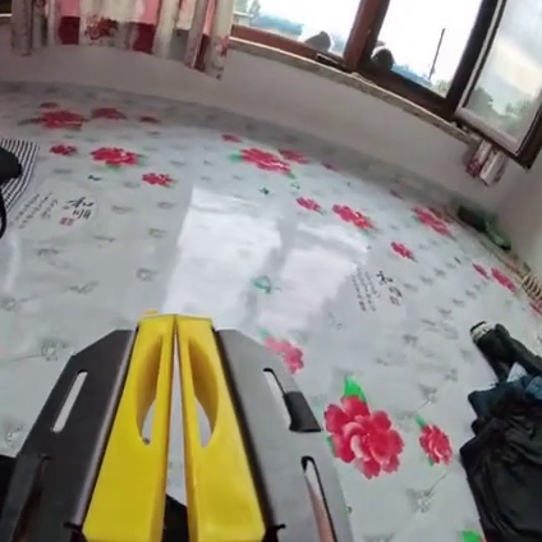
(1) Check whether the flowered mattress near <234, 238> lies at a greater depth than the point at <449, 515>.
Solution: Yes
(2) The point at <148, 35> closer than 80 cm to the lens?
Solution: No
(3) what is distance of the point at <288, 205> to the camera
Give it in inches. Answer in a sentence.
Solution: Looking through the camera, the point at <288, 205> is about 46.8 in away.
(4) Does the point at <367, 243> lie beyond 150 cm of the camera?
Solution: No
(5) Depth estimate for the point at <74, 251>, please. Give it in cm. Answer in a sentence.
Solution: The distance between the lens and the point at <74, 251> is 66.2 cm.
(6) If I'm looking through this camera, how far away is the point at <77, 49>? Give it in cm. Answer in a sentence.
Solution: Looking through the camera, the point at <77, 49> is about 142.0 cm away.
